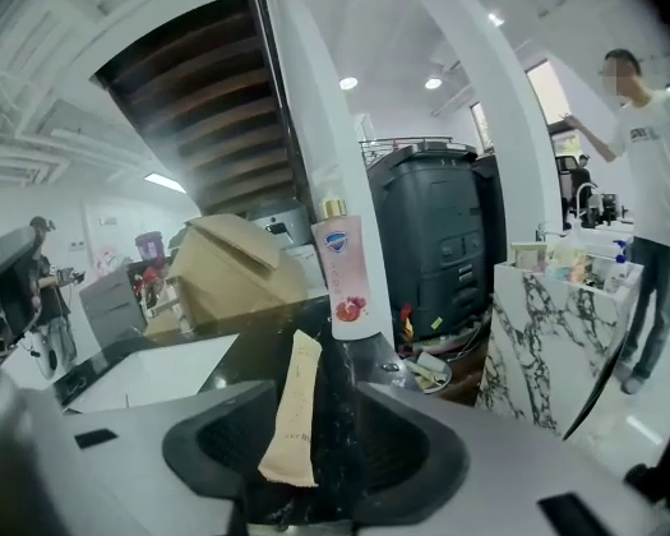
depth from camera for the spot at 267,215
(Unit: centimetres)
150.1 centimetres
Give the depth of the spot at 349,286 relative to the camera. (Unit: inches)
10.8 inches
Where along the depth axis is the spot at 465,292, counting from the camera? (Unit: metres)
0.908 metres
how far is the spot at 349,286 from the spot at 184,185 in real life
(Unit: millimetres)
2538 millimetres
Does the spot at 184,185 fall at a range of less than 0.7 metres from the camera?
no
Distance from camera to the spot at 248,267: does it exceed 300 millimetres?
yes
